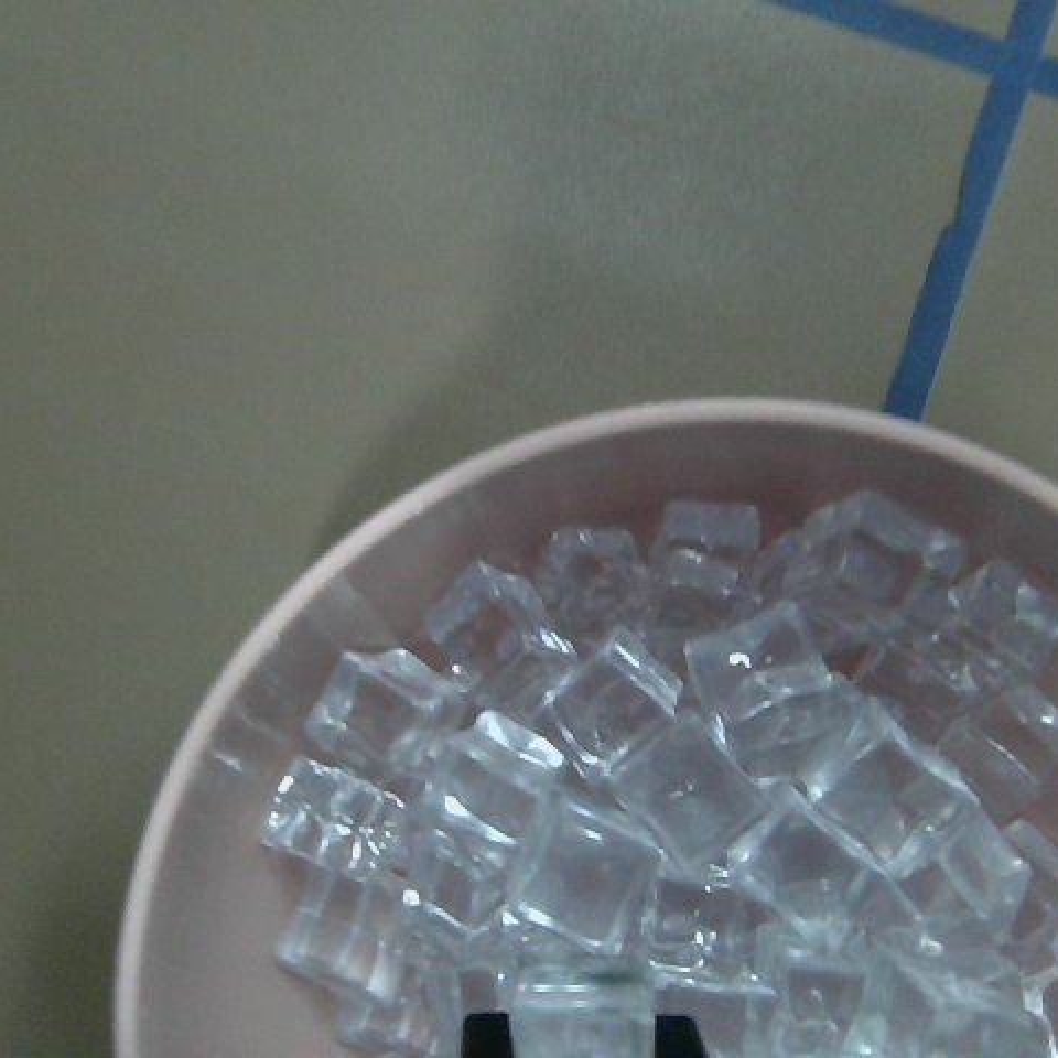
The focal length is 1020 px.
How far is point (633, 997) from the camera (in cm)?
16.0
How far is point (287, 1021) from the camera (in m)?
0.214
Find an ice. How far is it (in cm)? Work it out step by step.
Pixel: (585, 869)
Endpoints: (523, 843), (642, 900)
Size in pixels = √((642 − 523)² + (900 − 843)²) = 132 px
Physical size ≈ 2.6 cm
Depth = focal length × physical size ÷ size in pixels = 1020 × 2.6 ÷ 132 = 20.1 cm
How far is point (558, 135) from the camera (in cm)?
26.4
